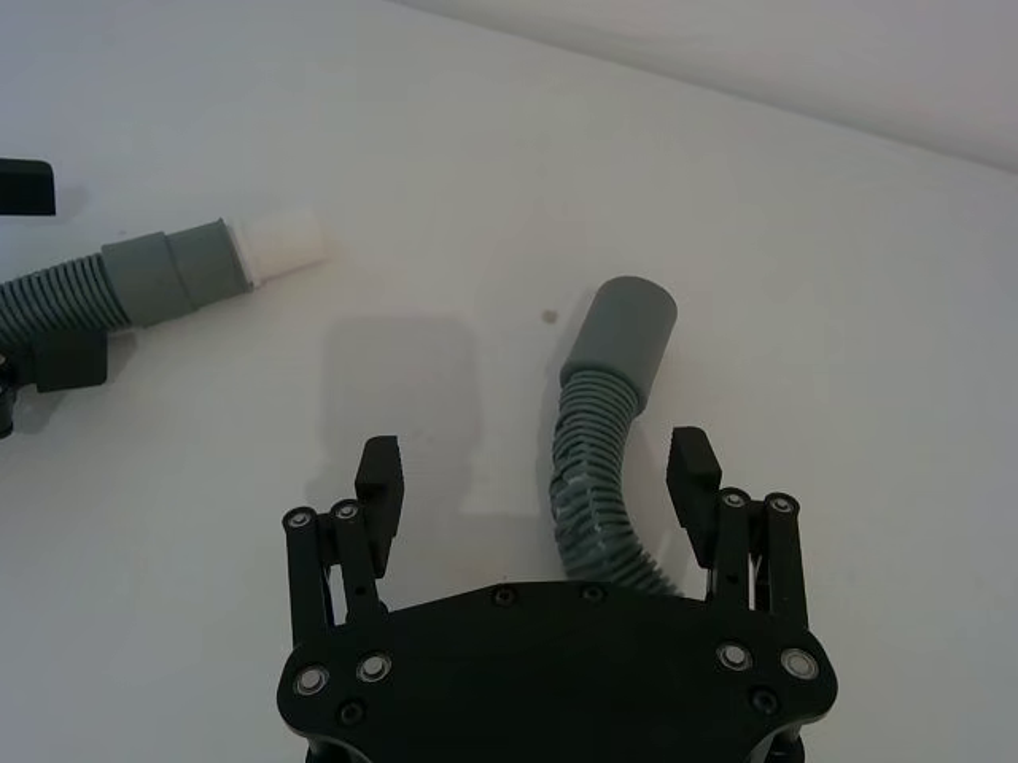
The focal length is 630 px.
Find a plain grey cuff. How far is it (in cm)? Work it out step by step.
Location: (625, 328)
Endpoints: (583, 321), (662, 354)
Apparent size = sqrt((662 - 583)**2 + (354 - 321)**2) = 86 px
Actual size ~ 2.6 cm
Depth = focal length * actual size / apparent size = 630 * 2.6 / 86 = 19.0 cm
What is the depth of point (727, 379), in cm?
21.2
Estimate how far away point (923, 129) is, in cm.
30.0
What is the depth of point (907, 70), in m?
0.286
